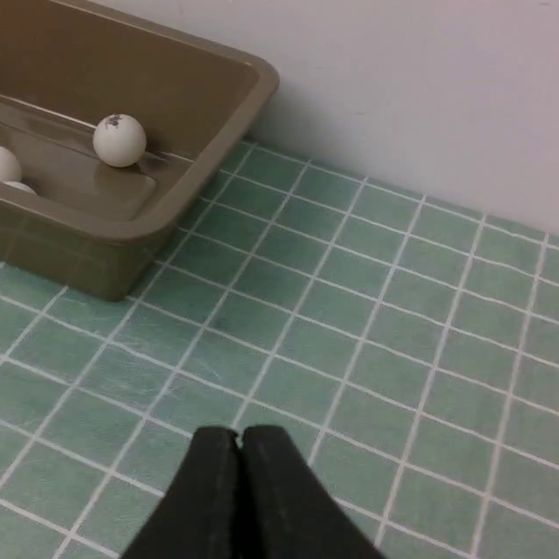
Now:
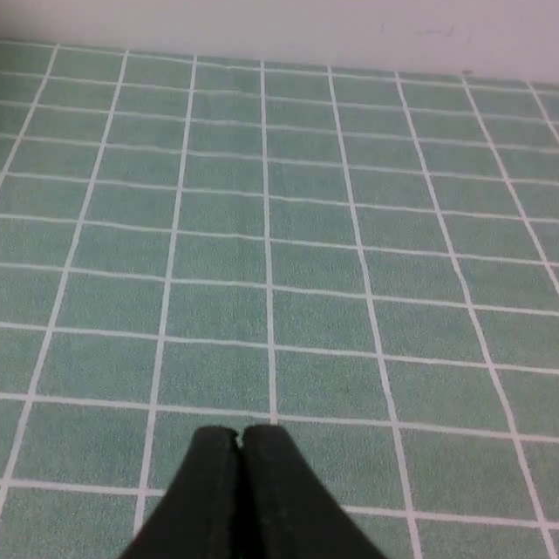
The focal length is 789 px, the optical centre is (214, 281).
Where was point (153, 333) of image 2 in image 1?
[380, 516]
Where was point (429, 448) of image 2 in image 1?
out of view
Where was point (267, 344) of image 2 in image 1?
[472, 557]
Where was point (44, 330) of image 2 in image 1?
hidden
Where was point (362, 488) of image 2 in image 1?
out of view
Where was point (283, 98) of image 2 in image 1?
[556, 284]
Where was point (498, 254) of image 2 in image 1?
out of view
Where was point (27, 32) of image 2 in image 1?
[340, 160]
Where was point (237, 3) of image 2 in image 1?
[537, 182]
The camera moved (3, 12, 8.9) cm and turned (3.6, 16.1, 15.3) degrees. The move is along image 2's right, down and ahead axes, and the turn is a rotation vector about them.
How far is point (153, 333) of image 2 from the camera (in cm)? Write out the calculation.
In image 1: (380, 516)
Lens distortion: small
Without the rotation = (380, 516) rotated by (-3.6, -16.1, -15.3) degrees = (221, 540)
Shift in y = 540 - 333 = 207 px
Pixels from centre = 540 - 281 = 259 px
Depth = (focal length * move down - pixels from centre * move ahead) / shift = (789 * 12 - 259 * 8.9) / 207 = (9468 - 2305.1) / 207 = 7162.9 / 207 = 34.6 cm
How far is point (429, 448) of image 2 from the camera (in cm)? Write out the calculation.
In image 1: out of view, so can't triangulate
Estimated depth ~ 31.2 cm
